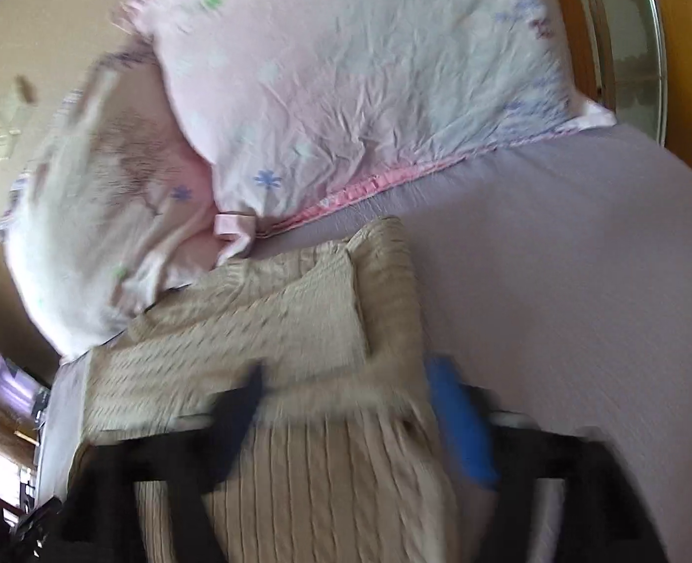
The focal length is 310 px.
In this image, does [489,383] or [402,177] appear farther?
[402,177]

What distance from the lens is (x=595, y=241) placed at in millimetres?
148

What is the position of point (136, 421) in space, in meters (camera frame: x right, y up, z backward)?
(-0.191, -0.126, -0.207)

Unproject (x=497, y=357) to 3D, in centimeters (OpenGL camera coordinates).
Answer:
(7.7, -3.9, -13.9)

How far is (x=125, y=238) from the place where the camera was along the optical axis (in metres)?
0.290

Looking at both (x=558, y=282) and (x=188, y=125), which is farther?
(x=188, y=125)

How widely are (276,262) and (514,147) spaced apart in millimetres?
253

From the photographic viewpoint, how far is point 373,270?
0.192 meters

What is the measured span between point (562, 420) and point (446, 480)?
0.193 ft

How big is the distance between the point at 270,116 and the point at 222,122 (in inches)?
1.92

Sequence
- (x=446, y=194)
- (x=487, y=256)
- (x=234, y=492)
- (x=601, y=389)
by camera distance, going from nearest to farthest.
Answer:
(x=601, y=389) < (x=234, y=492) < (x=487, y=256) < (x=446, y=194)

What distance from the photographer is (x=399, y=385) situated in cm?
13.6

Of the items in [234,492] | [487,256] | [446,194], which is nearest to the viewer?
[234,492]

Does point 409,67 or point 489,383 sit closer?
point 489,383

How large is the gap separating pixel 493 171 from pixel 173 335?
0.341m

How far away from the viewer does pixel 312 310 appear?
199mm

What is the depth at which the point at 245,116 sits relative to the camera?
22.5 centimetres

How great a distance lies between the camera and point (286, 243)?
0.965 ft

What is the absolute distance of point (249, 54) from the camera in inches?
7.38

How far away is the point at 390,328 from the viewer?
0.162 m

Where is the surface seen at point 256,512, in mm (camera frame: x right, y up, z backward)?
(-48, -121, -122)

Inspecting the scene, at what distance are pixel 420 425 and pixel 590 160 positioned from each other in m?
0.264

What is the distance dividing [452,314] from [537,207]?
11.1 centimetres
